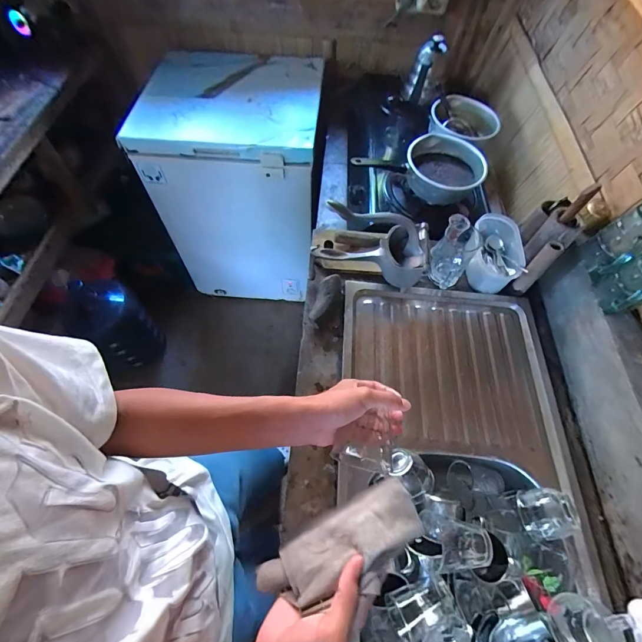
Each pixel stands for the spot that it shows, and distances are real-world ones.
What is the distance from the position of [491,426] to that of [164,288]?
1689 millimetres

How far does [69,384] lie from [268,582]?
0.911ft

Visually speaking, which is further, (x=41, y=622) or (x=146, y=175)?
(x=146, y=175)

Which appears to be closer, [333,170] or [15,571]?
[15,571]

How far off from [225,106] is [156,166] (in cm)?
30.0

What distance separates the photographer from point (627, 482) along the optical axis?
52.7 centimetres

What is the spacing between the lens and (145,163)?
3.660 ft

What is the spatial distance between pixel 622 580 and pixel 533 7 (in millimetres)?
1393

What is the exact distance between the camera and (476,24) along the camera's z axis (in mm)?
1149

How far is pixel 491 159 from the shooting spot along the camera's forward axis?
1.087 m

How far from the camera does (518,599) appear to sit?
1.663ft

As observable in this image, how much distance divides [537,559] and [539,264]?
51.1 centimetres

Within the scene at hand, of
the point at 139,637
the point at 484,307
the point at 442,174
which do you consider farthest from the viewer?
the point at 442,174

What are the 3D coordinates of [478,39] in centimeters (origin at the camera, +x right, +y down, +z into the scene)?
(54.6, -97.4, 119.3)

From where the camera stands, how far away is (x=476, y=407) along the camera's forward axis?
0.639m

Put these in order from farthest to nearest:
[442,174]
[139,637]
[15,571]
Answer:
[442,174]
[139,637]
[15,571]

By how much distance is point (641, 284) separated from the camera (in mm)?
555

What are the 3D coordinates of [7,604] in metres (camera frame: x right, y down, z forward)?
(-0.162, 0.146, 0.178)

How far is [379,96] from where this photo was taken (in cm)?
111.3

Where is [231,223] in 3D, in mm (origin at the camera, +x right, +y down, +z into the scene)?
(-350, -380, 1343)

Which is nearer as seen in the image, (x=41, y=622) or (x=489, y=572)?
(x=41, y=622)

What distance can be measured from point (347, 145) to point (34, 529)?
1255 millimetres

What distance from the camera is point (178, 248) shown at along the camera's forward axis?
1.513 metres
